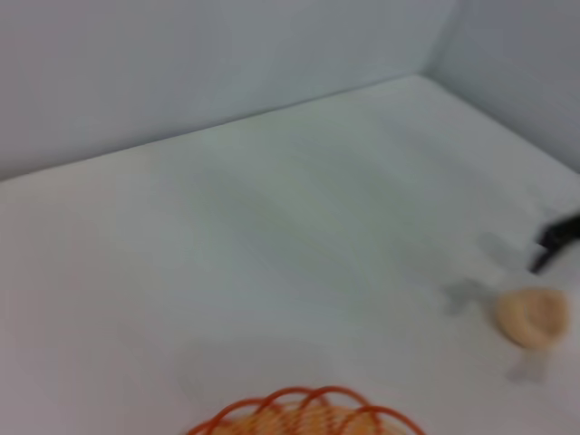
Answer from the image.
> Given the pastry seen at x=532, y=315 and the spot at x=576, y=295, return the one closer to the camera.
the pastry seen at x=532, y=315
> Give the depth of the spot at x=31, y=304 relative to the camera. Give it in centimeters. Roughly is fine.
34 cm
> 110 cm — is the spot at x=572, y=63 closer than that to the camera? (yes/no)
yes
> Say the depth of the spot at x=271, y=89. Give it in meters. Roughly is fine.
0.63 m
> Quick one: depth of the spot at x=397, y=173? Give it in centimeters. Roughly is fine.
66 cm
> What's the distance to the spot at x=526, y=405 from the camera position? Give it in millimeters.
437 mm
